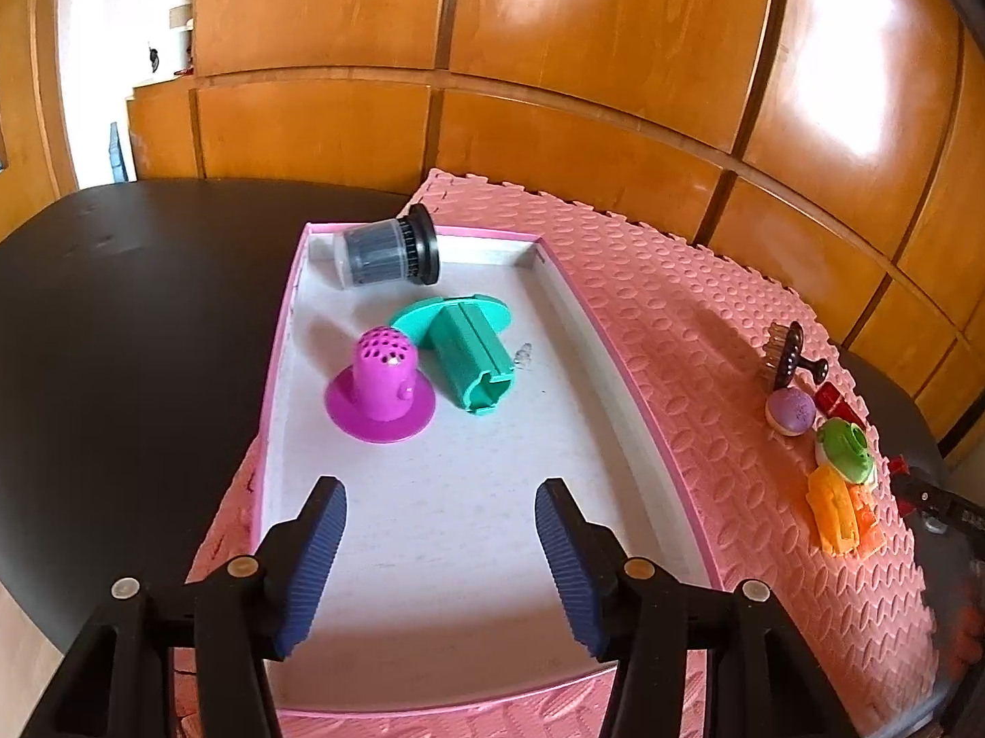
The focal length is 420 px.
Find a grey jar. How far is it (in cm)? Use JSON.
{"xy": [385, 251], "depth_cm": 25.5}
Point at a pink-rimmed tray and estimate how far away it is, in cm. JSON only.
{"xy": [586, 336], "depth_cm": 25.8}
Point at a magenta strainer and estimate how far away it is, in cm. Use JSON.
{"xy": [383, 391], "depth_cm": 19.2}
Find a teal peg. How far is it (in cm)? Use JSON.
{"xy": [468, 357], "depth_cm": 20.8}
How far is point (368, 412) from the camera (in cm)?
20.3
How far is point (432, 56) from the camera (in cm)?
38.7
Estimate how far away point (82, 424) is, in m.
0.209
